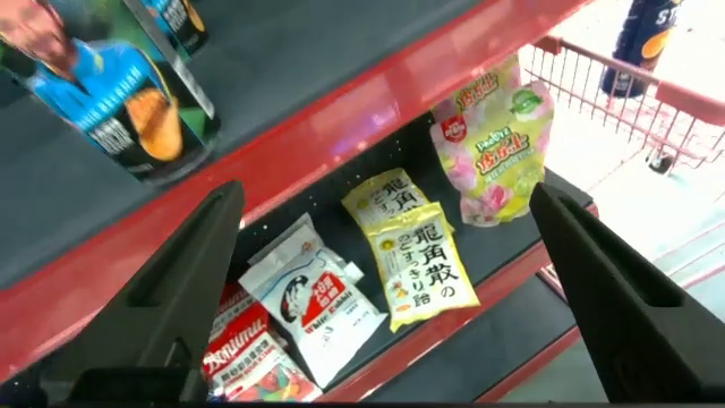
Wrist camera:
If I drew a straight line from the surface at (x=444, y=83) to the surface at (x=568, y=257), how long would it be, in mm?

162 mm.

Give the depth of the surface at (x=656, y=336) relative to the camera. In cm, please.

7.5 cm.

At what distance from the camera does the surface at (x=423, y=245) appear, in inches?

23.3 in.

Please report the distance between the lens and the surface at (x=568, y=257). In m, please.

0.108 m.

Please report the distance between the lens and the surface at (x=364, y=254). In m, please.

0.630 m.

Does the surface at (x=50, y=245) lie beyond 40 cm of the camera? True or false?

False.

